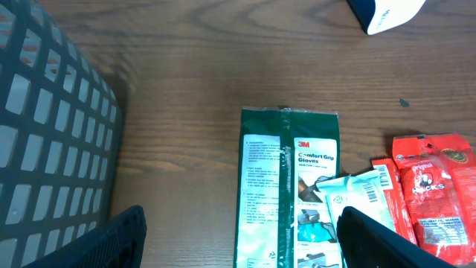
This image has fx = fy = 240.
Operator: Is the green packet seen at (290,145) located on the left relative to the gripper in this image?
Robot: no
Operator: Report the distance the green packet seen at (290,145) lies ahead of the fingertips along the gripper's heading.
Robot: approx. 221 mm
Operator: Identify whether the orange pack seen at (435,160) is left or right of the gripper in the image.
Robot: right
Operator: Along the tool's pointing axis, how far past the tip is the orange pack seen at (435,160)?
Robot: approx. 188 mm
